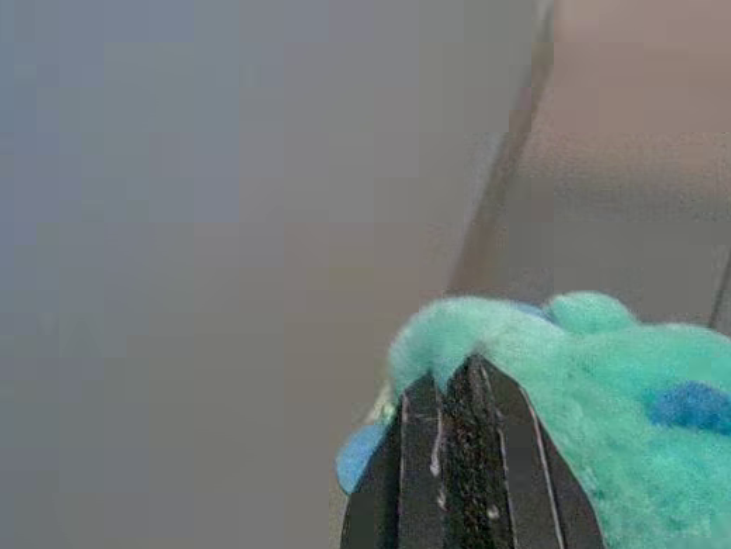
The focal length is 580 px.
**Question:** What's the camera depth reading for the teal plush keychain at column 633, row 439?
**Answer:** Roughly 10.4 centimeters from the viewpoint.

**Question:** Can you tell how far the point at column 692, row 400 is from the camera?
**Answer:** 10.9 centimeters from the camera.

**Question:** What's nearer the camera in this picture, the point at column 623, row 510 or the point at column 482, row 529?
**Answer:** I'd say the point at column 482, row 529.

